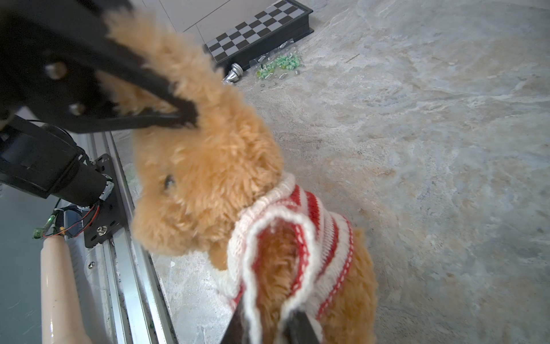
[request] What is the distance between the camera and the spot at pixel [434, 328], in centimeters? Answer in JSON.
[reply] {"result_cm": 17.3}
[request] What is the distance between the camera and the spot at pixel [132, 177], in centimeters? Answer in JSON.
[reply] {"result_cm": 38.2}
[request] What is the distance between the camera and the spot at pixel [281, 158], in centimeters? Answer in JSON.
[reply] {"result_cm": 10.8}
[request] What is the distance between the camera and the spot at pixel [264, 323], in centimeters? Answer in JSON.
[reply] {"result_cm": 7.1}
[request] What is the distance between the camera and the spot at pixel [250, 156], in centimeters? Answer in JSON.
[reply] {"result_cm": 10.1}
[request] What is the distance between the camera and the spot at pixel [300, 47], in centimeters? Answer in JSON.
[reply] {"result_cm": 43.7}
